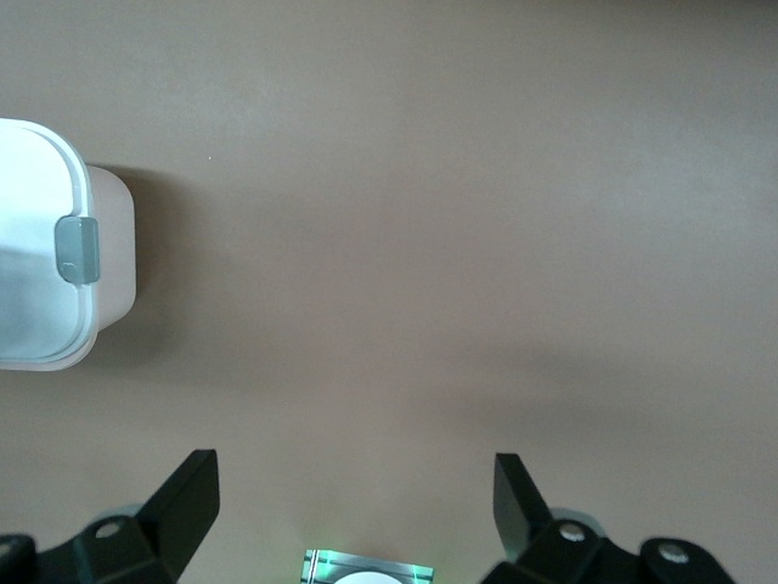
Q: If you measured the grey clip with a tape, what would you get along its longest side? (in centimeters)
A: 6.7 cm
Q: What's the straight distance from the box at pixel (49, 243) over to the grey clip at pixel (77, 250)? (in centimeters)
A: 2.6 cm
